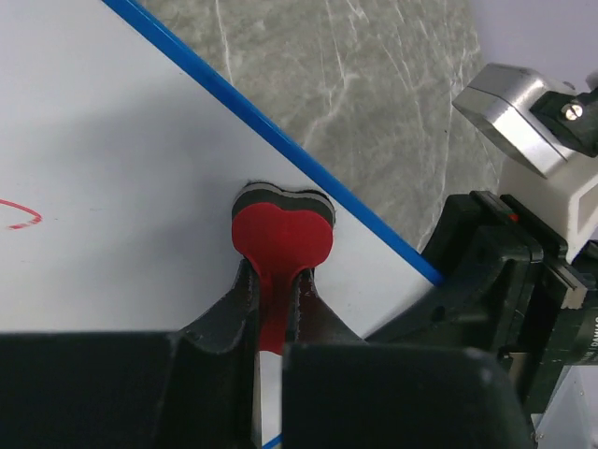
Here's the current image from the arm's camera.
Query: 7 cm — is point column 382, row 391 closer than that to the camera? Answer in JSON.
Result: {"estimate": true}
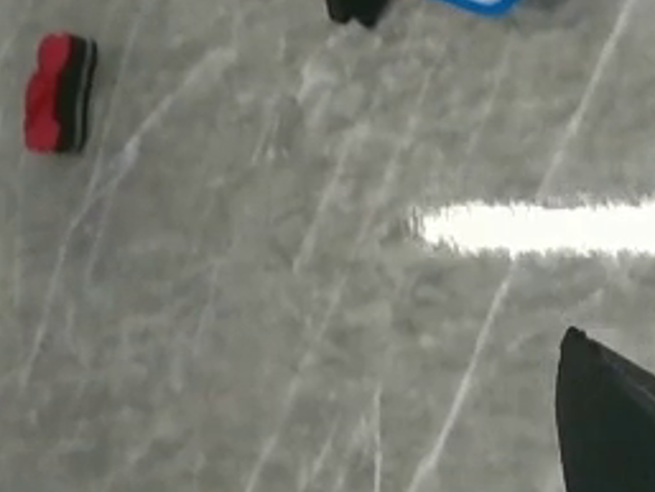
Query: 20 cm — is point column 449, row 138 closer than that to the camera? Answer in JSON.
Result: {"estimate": false}
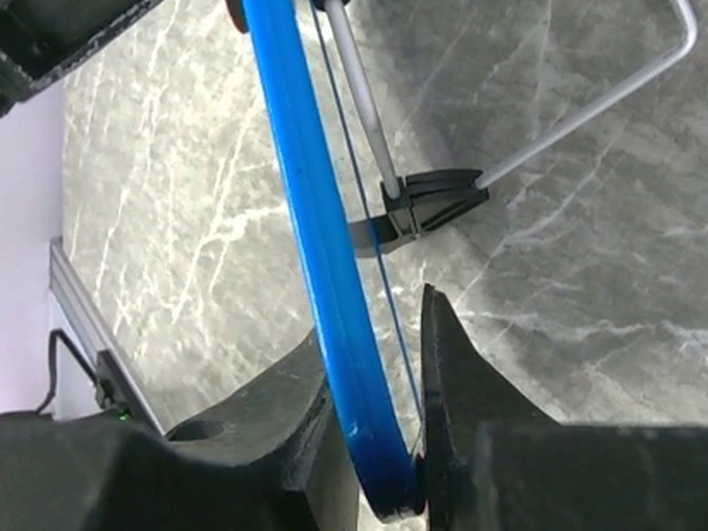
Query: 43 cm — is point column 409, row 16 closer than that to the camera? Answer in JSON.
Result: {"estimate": true}
